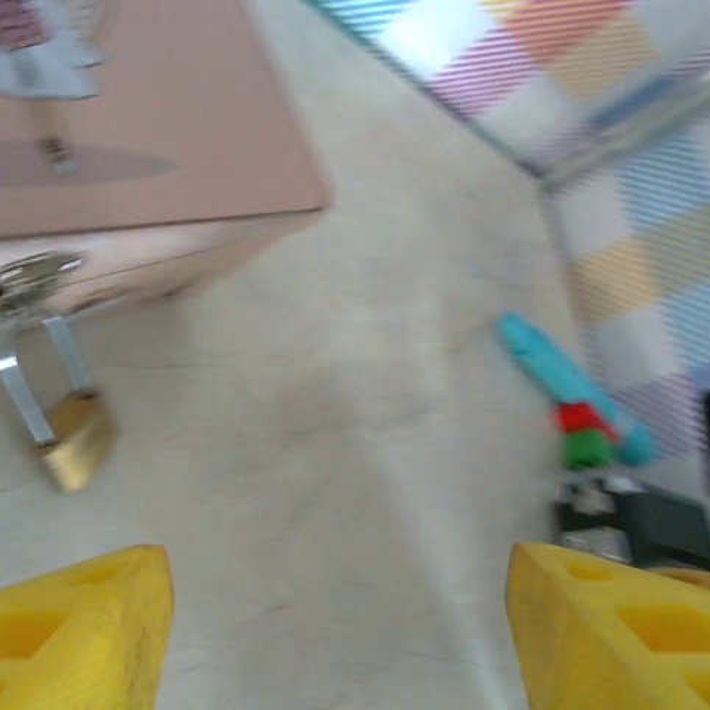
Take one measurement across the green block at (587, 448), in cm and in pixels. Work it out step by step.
Real size ≈ 4.3 cm
Endpoints: (563, 452), (612, 445)
Size in pixels = √((612 - 563)² + (452 - 445)²) = 49 px
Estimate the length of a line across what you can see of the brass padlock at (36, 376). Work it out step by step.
Real size ≈ 3.1 cm
Endpoints: (4, 384), (85, 366)
Size in pixels = √((85 - 4)² + (384 - 366)²) = 83 px
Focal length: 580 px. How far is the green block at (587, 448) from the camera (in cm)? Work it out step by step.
Distance = focal length · real size / size in pixels = 580 · 4.3 / 49 = 50.9 cm
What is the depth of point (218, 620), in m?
0.232
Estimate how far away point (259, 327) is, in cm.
30.0
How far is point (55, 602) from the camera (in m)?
0.072
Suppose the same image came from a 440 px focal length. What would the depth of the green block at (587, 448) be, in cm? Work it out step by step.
Distance = focal length · real size / size in pixels = 440 · 4.3 / 49 = 38.6 cm
